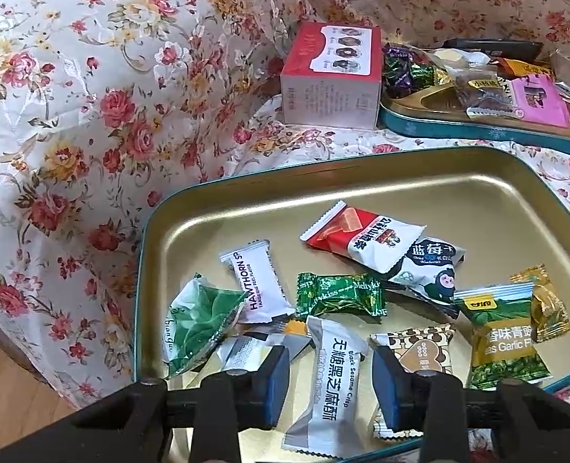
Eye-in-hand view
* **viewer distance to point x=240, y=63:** 36 centimetres
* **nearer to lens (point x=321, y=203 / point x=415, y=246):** point x=415, y=246
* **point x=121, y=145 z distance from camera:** 25 centimetres
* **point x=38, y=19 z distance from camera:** 20 centimetres
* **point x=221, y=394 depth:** 9 centimetres
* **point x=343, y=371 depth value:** 19 centimetres
